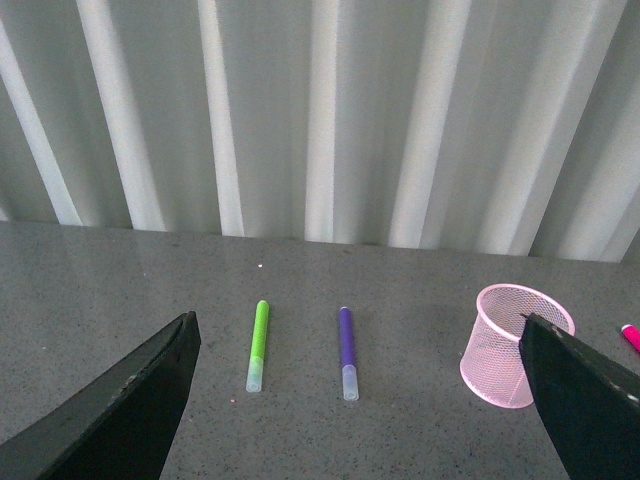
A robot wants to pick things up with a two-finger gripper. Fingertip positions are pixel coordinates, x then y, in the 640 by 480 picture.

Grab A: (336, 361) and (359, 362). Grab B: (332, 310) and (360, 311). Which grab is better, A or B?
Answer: A

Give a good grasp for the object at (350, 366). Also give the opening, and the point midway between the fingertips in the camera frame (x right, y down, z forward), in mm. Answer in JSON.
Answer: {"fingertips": [[331, 351], [362, 352]], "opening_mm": 36, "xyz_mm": [32, 123, 464]}

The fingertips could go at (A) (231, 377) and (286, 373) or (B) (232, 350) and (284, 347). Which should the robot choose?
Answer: B

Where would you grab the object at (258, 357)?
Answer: [[244, 343], [274, 343]]

